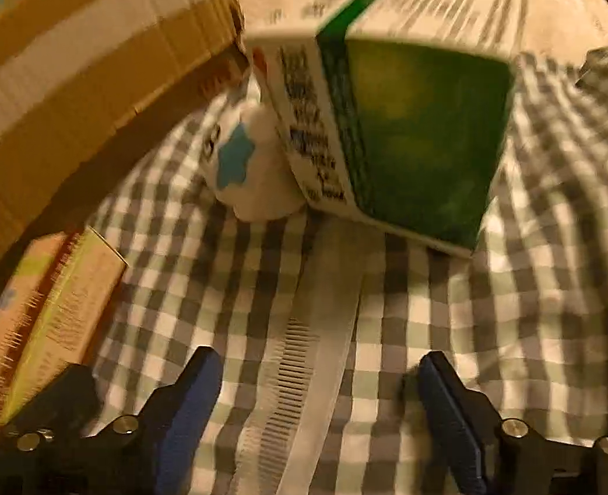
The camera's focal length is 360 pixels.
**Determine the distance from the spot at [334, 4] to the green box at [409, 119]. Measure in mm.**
41

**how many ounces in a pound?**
16 ounces

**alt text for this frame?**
A robot gripper's view of several boxes and a small plush-like object on a checkered cloth.

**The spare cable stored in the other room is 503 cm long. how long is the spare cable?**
The spare cable is 503 cm long.

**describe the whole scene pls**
A checkered cloth covers the surface, with a green and white box near the top and a white object with a blue star beside it. There's cardboard at the upper left, a smaller box below it, and a translucent strip with dark markings running down the middle. Two dark gripper fingers show at the bottom edge.

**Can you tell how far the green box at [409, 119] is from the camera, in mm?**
90

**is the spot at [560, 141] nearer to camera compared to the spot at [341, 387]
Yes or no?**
No.

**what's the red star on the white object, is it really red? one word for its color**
Blue

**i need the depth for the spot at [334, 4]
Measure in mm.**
87

